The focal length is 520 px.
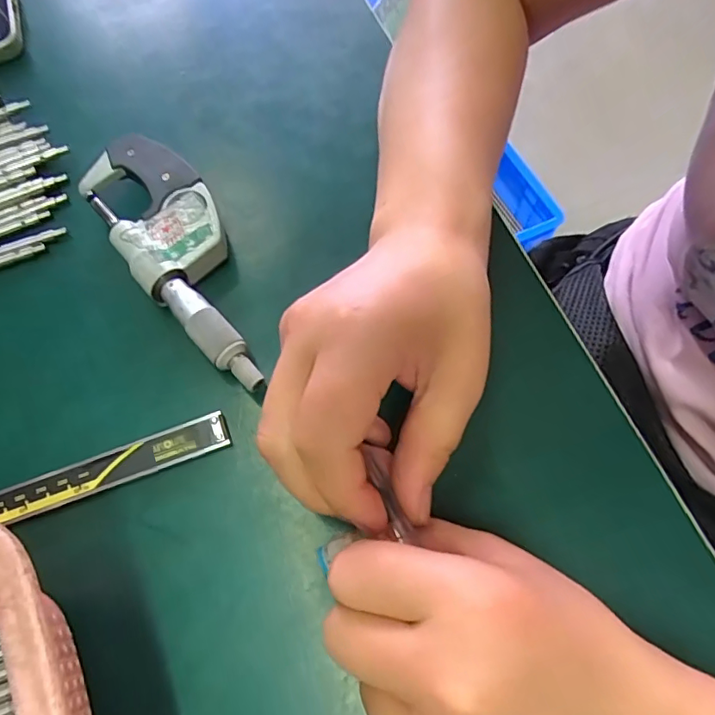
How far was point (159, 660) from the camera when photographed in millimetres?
195

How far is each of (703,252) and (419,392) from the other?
0.160m

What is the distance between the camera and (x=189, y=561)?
21.4 cm

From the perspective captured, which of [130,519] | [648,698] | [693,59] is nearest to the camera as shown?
[648,698]

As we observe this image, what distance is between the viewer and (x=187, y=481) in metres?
0.226

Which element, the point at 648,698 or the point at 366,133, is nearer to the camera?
the point at 648,698

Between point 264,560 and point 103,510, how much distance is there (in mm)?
76

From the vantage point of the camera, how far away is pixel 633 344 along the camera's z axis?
0.341 metres

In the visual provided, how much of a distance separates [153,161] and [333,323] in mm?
171

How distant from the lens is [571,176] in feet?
3.240

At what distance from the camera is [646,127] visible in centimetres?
95.6

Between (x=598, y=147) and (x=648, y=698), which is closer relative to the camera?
(x=648, y=698)

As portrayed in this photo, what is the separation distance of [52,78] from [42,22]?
54 millimetres

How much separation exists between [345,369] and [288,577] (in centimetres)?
10.8

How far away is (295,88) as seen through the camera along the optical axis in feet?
1.026

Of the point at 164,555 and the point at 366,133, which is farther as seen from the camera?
the point at 366,133

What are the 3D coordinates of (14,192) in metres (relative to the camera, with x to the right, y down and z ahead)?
(-0.194, -0.092, 0.278)

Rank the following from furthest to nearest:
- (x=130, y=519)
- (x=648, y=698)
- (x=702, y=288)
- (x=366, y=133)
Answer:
(x=366, y=133) > (x=702, y=288) > (x=130, y=519) > (x=648, y=698)

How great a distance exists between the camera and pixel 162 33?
1.171 feet

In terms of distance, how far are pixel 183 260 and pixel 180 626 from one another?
165mm

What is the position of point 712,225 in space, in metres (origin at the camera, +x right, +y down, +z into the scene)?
(0.151, -0.056, 0.245)

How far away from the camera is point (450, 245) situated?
200 mm

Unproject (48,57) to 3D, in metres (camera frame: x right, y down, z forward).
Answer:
(-0.200, -0.192, 0.324)
